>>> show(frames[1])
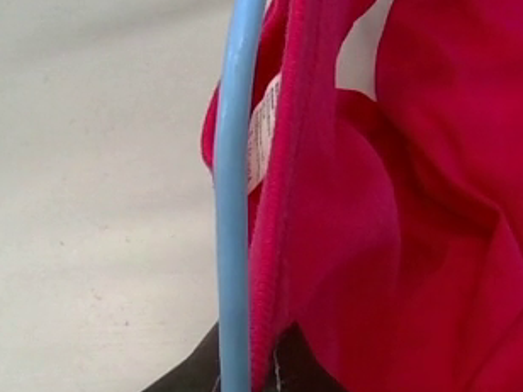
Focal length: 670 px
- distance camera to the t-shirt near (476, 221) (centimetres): 39.3
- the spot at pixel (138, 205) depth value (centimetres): 51.1
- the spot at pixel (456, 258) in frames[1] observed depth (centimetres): 39.5
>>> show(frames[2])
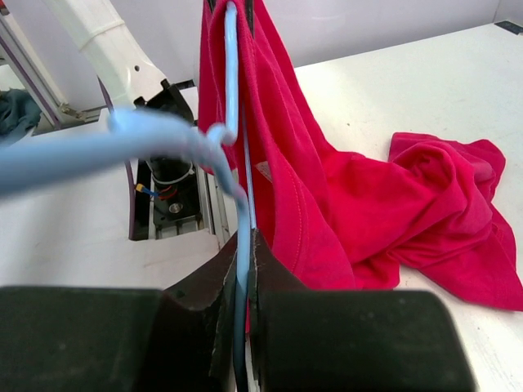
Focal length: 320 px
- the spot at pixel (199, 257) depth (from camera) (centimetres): 41.1
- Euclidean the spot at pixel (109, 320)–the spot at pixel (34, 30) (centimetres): 77.7
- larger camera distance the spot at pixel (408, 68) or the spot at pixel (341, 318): spot at pixel (408, 68)
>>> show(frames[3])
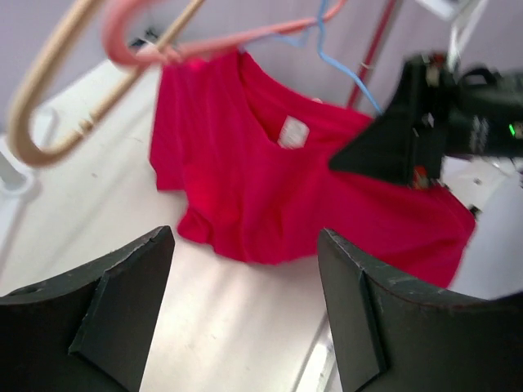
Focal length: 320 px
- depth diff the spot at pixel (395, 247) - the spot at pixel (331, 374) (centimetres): -14.5
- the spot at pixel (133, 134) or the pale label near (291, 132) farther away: spot at pixel (133, 134)
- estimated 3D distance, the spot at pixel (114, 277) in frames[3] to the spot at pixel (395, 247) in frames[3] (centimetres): 28.8
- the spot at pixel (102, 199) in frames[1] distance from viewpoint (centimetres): 52.5
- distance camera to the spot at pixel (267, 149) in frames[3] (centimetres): 35.2
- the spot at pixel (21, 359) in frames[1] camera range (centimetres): 50.6
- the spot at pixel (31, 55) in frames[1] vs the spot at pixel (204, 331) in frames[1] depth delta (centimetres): 13.7
